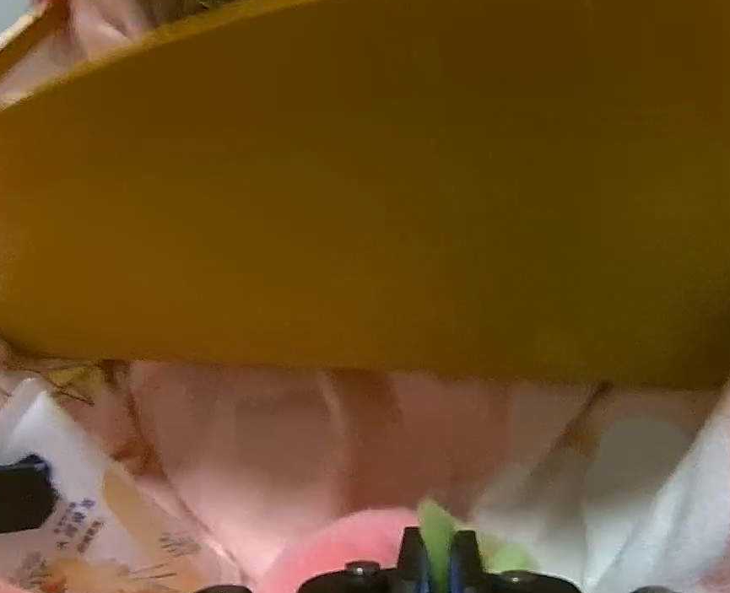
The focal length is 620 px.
the spot at (372,219) depth (mm): 166
depth of the spot at (359,266) (mm): 183
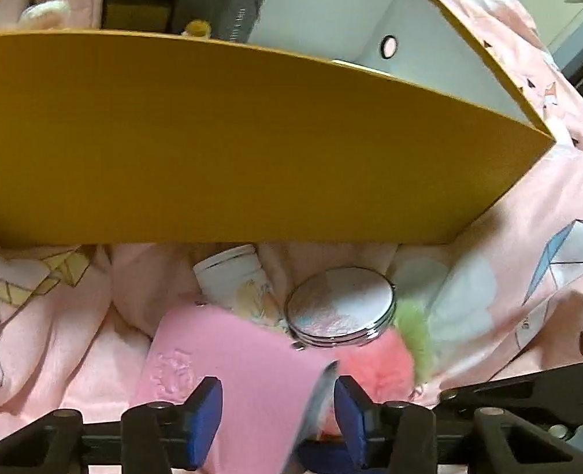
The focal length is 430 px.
the spot at (334,300) depth (mm): 265
depth of the spot at (345,313) (mm): 254
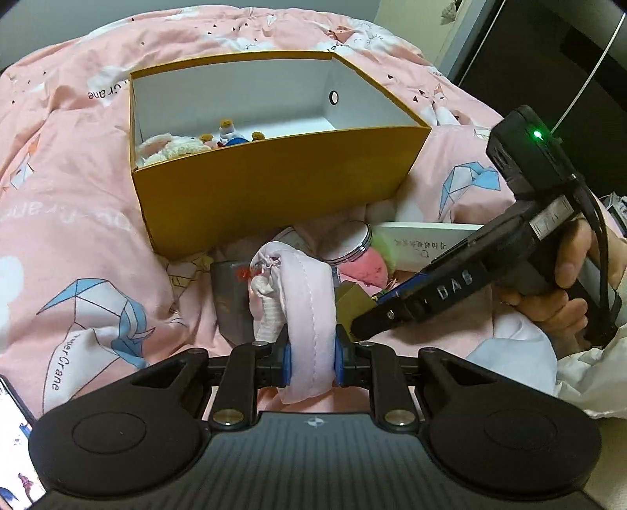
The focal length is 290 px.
the spot at (136,304) depth (mm): 192
depth of the spot at (477,50) (mm): 1485
